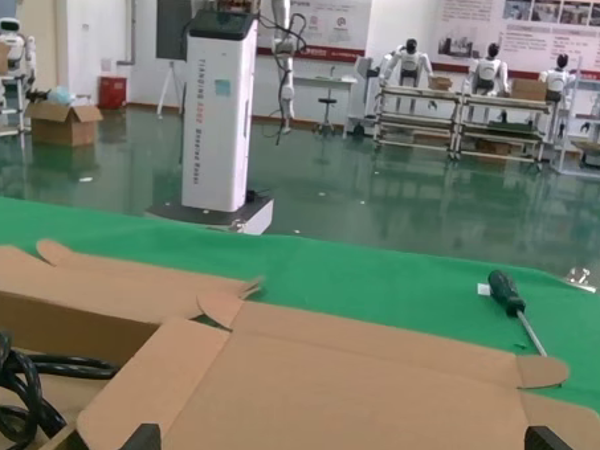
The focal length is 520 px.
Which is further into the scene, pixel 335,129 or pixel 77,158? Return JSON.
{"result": "pixel 335,129"}
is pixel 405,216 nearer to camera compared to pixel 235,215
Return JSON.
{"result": false}
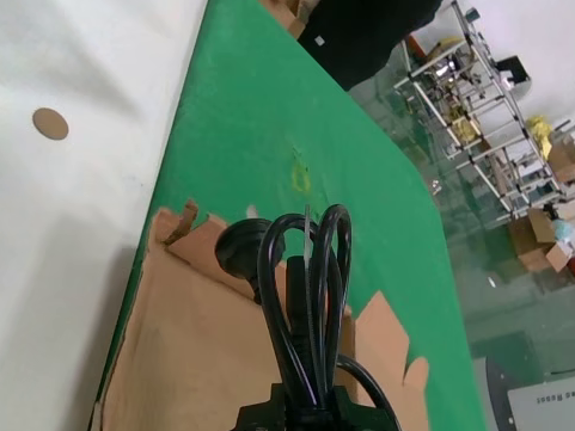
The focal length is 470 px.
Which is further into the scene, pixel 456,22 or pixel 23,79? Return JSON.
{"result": "pixel 456,22"}
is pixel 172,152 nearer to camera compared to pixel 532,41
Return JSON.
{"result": true}
